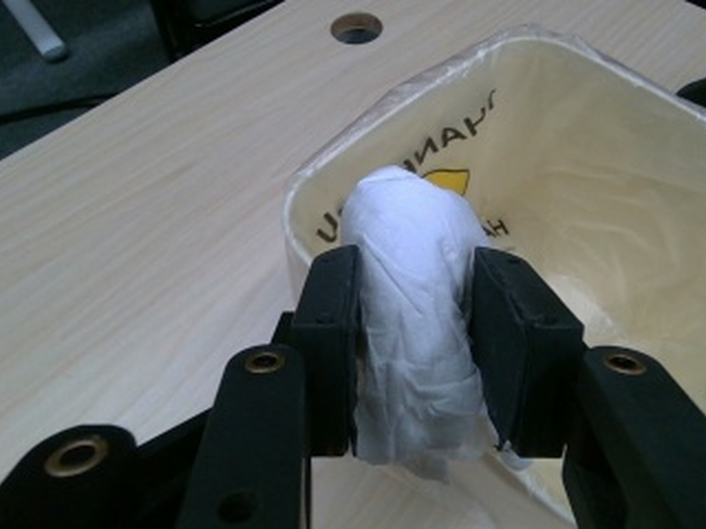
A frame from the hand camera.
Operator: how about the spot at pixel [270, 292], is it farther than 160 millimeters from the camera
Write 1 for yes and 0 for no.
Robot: 1
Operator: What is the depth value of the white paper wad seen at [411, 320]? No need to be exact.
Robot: The white paper wad seen at [411, 320] appears at a camera distance of 10 centimeters.
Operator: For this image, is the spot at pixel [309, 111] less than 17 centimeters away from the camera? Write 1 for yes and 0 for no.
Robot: 0
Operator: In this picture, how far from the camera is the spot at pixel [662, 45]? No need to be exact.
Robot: The depth of the spot at pixel [662, 45] is 43 centimeters.
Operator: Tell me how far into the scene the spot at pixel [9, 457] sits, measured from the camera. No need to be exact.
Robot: From the viewpoint of this photo, the spot at pixel [9, 457] is 28 centimeters away.
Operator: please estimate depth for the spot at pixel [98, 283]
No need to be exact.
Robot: Seen from the camera, the spot at pixel [98, 283] lies at a depth of 34 centimeters.
